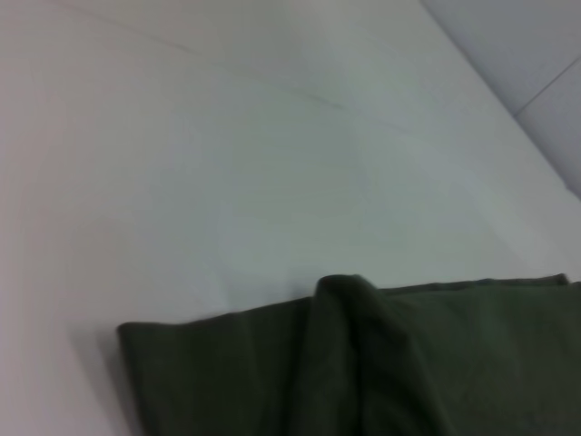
Which is the more distant of the surface at column 317, row 331 and the surface at column 398, row 105? Answer in JSON.
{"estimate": "surface at column 398, row 105"}
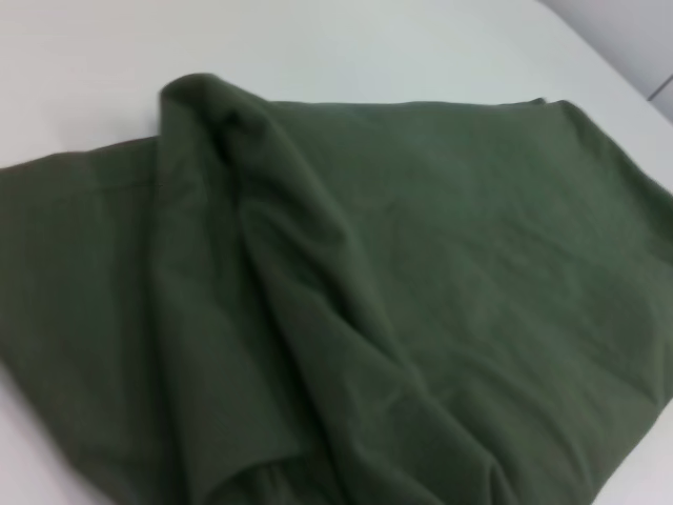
Which is the more distant of the surface at column 154, row 250 and the surface at column 327, row 92? Answer in JSON.
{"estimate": "surface at column 327, row 92"}
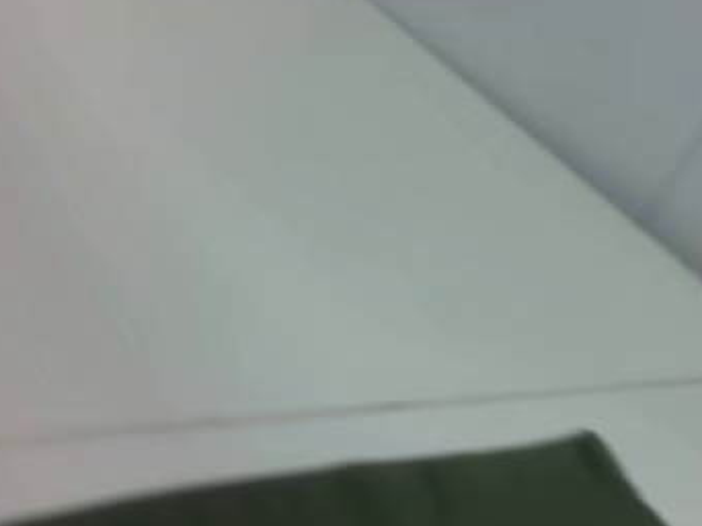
Which is the more distant of the surface at column 124, row 239 and the surface at column 306, row 239? Answer in JSON.
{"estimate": "surface at column 306, row 239"}
